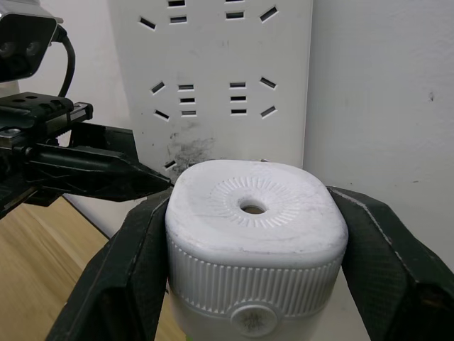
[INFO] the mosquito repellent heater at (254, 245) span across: 0.05 meters
